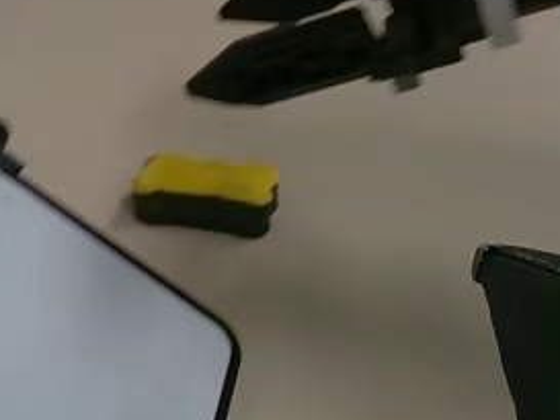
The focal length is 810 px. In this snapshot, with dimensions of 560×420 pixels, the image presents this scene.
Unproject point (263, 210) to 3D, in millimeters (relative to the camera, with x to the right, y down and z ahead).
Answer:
(-8, 0, 381)

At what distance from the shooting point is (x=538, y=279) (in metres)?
0.10

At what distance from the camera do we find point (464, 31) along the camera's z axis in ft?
0.95

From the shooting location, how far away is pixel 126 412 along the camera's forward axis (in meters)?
0.26

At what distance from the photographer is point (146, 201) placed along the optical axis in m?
0.39

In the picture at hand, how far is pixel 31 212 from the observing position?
28.3 cm

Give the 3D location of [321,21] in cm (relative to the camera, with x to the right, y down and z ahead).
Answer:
(1.4, -7.0, 30.4)

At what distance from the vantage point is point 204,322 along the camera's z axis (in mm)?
305

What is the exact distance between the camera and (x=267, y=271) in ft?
1.20

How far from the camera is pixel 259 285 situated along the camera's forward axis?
0.36 metres

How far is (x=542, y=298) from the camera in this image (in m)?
0.09
